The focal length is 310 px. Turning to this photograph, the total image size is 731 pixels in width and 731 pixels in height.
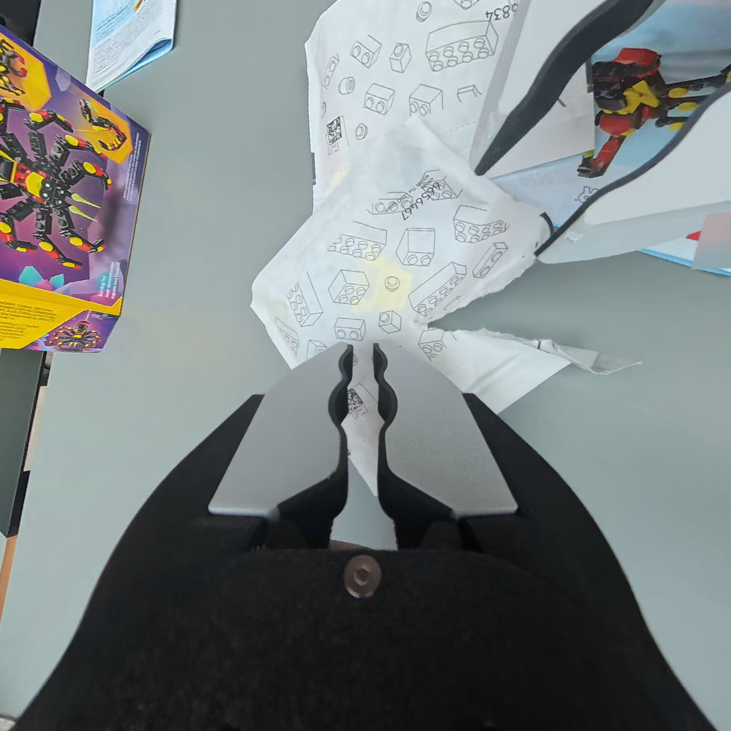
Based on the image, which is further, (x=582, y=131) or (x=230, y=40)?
(x=230, y=40)

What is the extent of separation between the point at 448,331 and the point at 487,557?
4.18 inches

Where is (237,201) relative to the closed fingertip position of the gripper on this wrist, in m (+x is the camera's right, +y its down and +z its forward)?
(-0.089, -0.105, 0.071)

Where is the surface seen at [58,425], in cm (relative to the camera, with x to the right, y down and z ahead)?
(-28.8, 5.7, 28.8)

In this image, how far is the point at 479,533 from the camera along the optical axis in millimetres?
60

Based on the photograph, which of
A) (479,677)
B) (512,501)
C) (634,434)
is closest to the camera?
(479,677)

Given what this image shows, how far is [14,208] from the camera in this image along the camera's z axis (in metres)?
0.197

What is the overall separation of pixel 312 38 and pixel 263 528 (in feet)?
0.805

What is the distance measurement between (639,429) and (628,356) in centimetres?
2.9

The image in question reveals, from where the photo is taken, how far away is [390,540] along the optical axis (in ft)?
0.512

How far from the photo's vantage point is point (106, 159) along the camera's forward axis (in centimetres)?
23.3

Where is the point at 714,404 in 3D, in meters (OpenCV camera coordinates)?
(0.127, 0.014, 0.112)

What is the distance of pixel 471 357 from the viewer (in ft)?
0.468

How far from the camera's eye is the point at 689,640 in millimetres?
110

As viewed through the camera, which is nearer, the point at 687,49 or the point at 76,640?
the point at 76,640

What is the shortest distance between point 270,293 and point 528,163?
0.137m

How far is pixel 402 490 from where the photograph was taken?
0.069 meters

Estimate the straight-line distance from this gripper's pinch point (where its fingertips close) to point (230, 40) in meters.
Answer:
0.265

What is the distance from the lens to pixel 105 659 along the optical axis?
4.2cm

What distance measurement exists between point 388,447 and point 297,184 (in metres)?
0.185

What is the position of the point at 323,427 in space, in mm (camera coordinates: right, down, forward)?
(-11, 17, 82)

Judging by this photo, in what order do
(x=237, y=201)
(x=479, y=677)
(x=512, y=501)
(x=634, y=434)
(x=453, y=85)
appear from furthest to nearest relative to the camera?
(x=237, y=201), (x=453, y=85), (x=634, y=434), (x=512, y=501), (x=479, y=677)

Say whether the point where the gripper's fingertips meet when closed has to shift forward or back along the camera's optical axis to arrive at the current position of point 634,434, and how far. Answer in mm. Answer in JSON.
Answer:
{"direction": "back", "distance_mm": 23}

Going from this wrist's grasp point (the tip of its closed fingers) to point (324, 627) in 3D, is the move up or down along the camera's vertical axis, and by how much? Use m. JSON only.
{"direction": "down", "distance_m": 0.047}

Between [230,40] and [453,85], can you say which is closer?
[453,85]

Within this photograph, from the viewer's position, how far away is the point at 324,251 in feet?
0.489

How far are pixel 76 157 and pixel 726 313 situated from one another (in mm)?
377
